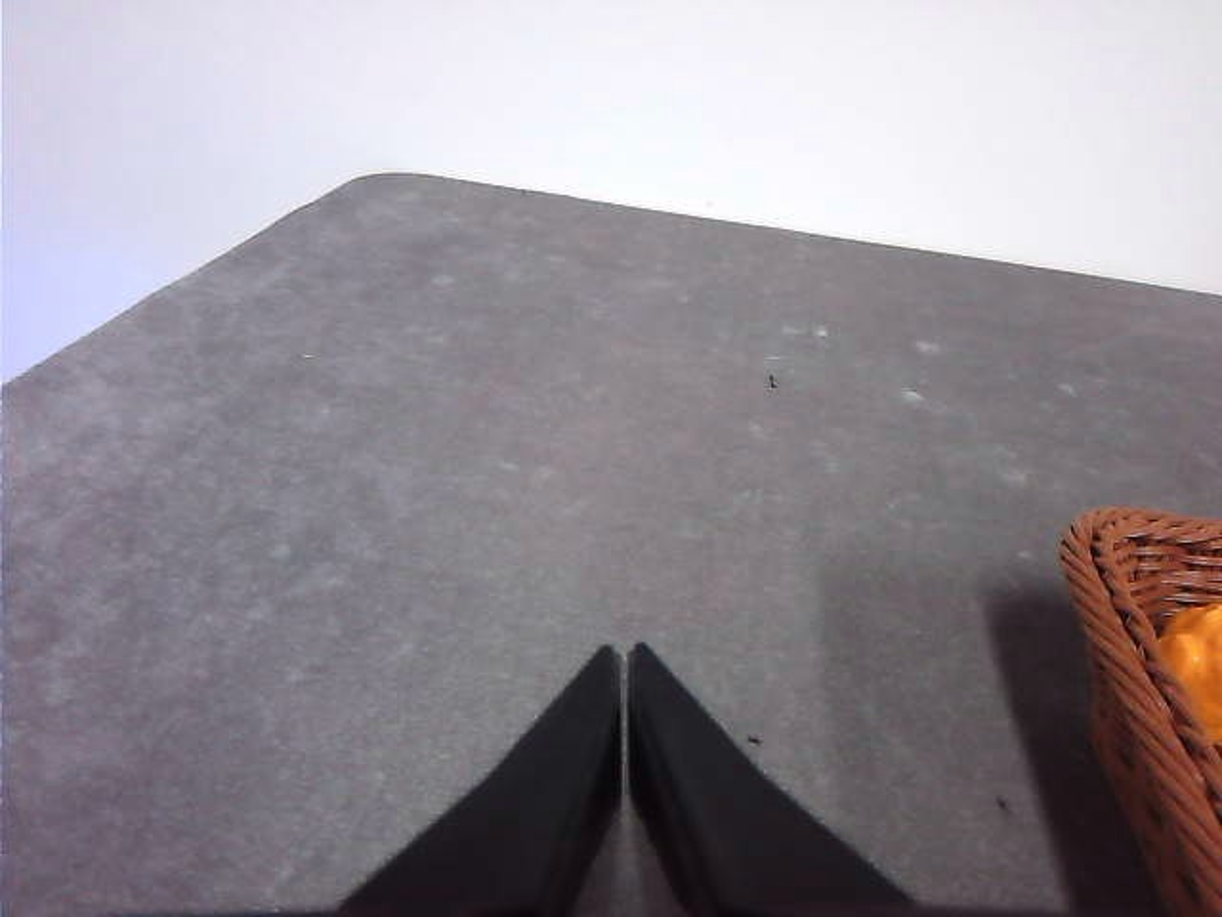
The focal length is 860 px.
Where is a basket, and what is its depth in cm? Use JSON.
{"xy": [1146, 688], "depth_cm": 21.7}
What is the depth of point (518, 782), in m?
0.087
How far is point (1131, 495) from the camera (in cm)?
42.6
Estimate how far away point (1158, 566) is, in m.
0.284
